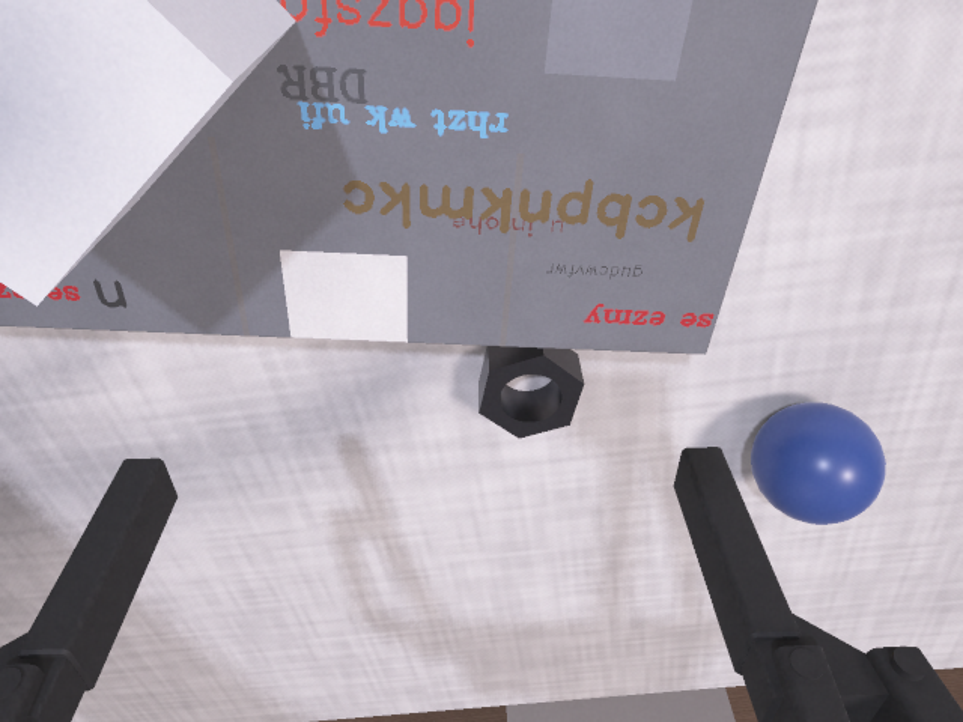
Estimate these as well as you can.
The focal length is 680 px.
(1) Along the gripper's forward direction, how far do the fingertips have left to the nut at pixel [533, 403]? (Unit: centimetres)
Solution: 8.6 cm
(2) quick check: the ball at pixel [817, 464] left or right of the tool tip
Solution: right
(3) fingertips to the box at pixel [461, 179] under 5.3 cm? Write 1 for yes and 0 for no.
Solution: 0
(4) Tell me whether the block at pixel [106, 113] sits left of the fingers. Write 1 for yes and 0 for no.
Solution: 1
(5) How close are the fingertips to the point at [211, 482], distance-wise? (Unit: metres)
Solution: 0.169 m
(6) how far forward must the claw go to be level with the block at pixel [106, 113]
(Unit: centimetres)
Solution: 1.0 cm
